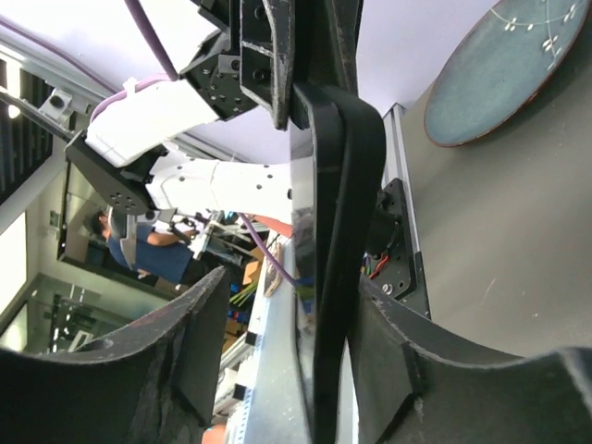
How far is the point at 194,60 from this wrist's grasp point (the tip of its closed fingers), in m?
0.244

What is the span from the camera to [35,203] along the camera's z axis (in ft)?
13.669

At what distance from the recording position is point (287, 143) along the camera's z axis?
76.4 centimetres

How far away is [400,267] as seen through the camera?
43.6cm

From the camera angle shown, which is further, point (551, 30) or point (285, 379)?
point (285, 379)

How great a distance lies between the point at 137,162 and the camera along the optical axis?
44.7 centimetres

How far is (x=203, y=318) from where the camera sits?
0.349 feet

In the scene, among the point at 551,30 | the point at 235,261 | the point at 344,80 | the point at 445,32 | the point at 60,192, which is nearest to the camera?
the point at 344,80

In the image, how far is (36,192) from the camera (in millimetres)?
3979

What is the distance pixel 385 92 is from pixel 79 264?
4700mm

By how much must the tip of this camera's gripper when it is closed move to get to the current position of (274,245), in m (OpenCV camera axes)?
(-0.056, 0.037, 0.859)

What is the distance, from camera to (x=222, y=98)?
12.61 inches

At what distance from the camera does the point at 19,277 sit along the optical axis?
427.5cm

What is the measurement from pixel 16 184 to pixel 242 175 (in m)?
4.573

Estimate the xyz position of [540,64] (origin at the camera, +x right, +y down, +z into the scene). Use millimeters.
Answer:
(249, -163, 364)

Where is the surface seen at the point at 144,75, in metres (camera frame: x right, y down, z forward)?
(-0.296, -0.293, 0.704)

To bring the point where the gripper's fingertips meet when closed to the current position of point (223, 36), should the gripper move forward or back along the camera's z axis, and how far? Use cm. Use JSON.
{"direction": "forward", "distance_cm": 15.6}

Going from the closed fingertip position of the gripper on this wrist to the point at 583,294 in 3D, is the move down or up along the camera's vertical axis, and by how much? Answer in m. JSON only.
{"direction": "down", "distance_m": 0.028}

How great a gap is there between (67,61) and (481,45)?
726 mm

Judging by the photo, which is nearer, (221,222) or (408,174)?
(408,174)

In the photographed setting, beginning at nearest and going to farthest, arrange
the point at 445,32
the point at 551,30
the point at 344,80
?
the point at 344,80
the point at 551,30
the point at 445,32

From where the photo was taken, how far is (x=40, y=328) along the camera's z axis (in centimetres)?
434.6

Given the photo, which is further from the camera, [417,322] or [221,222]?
[221,222]

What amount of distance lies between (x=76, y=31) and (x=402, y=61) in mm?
592

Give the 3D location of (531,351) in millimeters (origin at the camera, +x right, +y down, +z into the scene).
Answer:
(173, 93, 263)

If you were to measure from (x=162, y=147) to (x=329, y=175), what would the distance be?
0.420 meters

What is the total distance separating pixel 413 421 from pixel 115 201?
477mm
